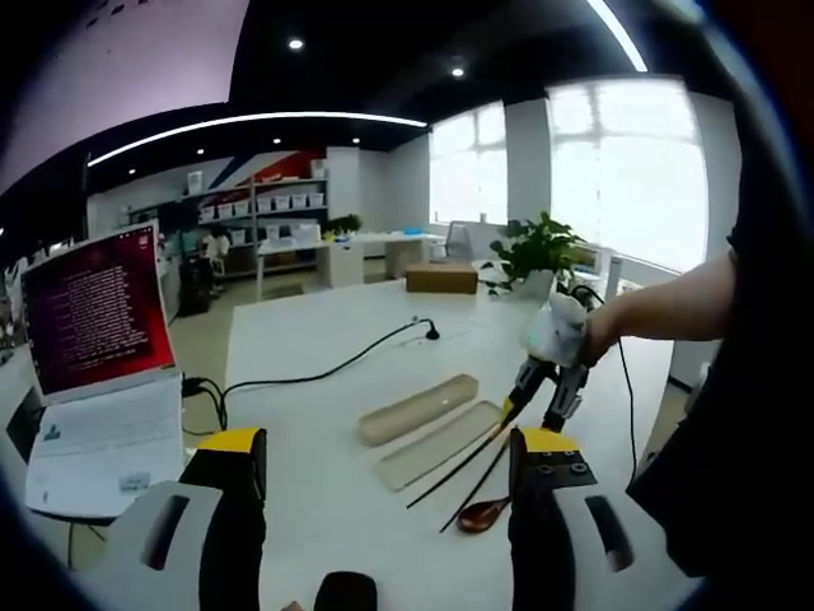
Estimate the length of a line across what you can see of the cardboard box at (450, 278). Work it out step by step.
Real size ≈ 29.9 cm
Endpoints: (406, 278), (477, 278)
Apparent size = 477 − 406 = 71 px
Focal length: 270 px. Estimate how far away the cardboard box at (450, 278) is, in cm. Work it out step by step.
Distance = focal length × real size ÷ apparent size = 270 × 29.9 ÷ 71 = 113.7 cm
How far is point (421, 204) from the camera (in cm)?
462.9
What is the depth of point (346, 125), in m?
4.55
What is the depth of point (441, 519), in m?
0.25
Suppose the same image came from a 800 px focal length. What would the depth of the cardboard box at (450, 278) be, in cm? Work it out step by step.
Distance = focal length × real size ÷ apparent size = 800 × 29.9 ÷ 71 = 336.9 cm
